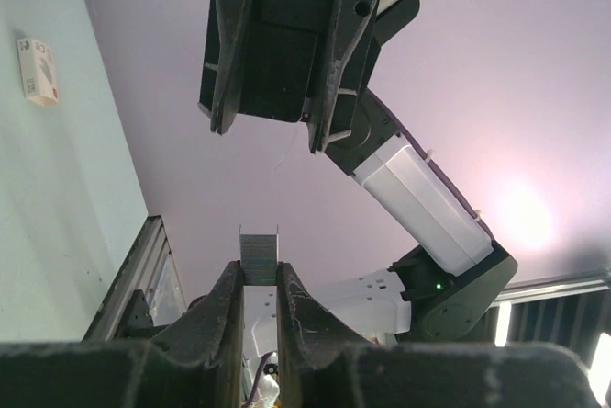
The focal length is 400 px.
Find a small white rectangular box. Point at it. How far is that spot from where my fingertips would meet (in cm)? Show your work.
Where the fingertips would meet: at (260, 269), depth ≈ 14.9 cm
Small white rectangular box: at (37, 63), depth ≈ 35.9 cm
Forward = object depth - fingertip depth = 35.9 - 14.9 = 21.0 cm
Right of the fingertips ≈ -20.7 cm
Down from the fingertips ≈ -16.3 cm
Straight-line distance = √(forward² + right² + down²) = √(21.0² + (-20.7)² + (-16.3)²) = 33.7 cm
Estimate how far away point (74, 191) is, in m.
0.429
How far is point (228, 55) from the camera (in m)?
0.168
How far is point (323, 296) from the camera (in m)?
0.465
